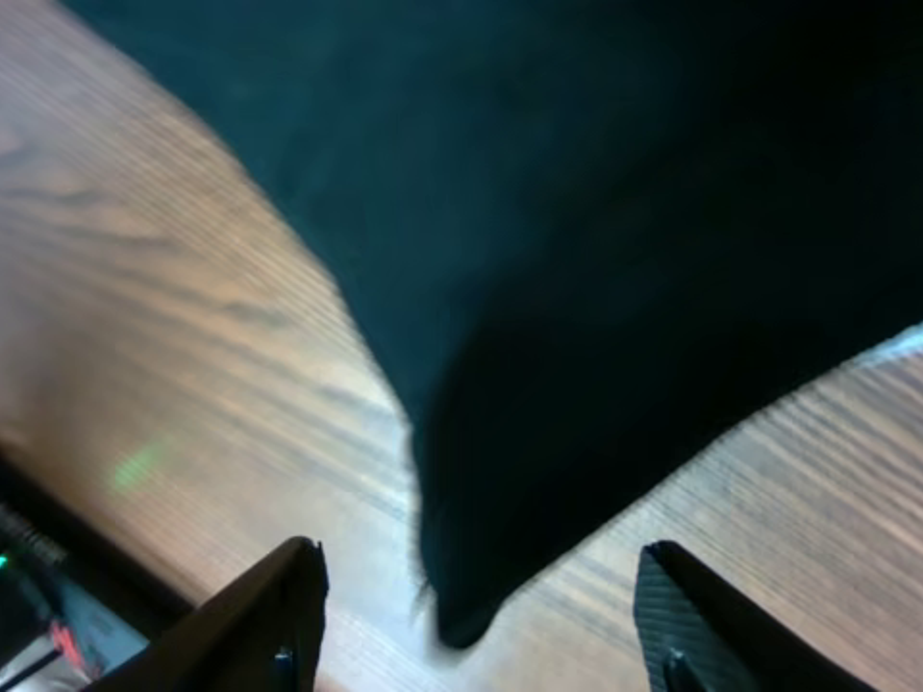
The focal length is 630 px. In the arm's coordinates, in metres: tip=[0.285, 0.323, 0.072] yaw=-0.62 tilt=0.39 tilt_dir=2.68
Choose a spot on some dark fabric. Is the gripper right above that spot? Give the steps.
Dark fabric: at (631, 200)
Spot straight below the gripper: (596, 349)
Gap right in the picture ~ 0.005 m
Gap up in the picture ~ 0.038 m
Picture right, in the arm's axes = (cos(yaw), sin(yaw)) = (cos(-0.62), sin(-0.62)) = (0.814, -0.581)
Picture up, in the arm's axes = (-sin(yaw), cos(yaw)) = (0.581, 0.814)
Move = gap right * picture right + gap up * picture up = 0.005 * (0.814, -0.581) + 0.038 * (0.581, 0.814) = (0.026, 0.028) m
Goal = tip + move = (0.285, 0.323) + (0.026, 0.028) = (0.311, 0.351) m
Distance to move = sqrt(0.026**2 + 0.028**2) = 0.038 m
Lined up (within 0.02 m)? 0.038 >= 0.02, so no
